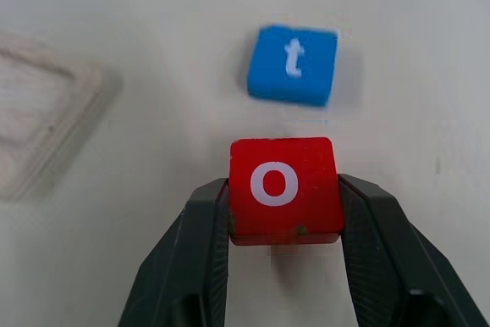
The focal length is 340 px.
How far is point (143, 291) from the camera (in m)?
0.06
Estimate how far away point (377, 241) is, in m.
0.07
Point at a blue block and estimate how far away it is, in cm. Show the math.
Position in the image: (292, 63)
Endpoints: (251, 58), (333, 69)
Size in pixels = sqrt((333 - 251)^2 + (69 - 58)^2) = 83 px
Physical size: about 3.1 cm
Distance from the camera = focal length * physical size / size in pixels = 340 * 3.1 / 83 = 12.7 cm
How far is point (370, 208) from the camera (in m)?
0.07
